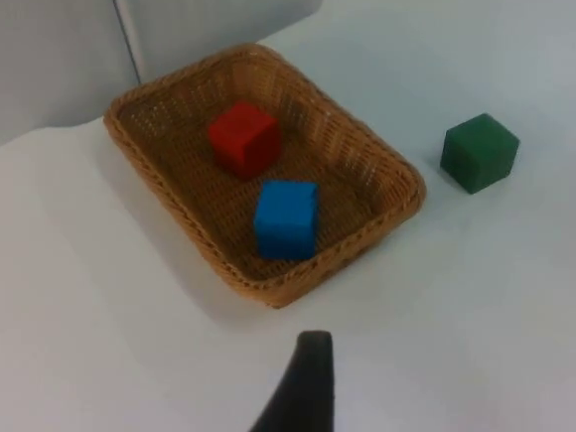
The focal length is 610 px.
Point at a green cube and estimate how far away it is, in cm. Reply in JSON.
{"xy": [480, 152], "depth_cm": 57.3}
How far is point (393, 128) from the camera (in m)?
0.670
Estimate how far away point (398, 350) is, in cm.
49.9
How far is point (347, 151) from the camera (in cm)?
58.9
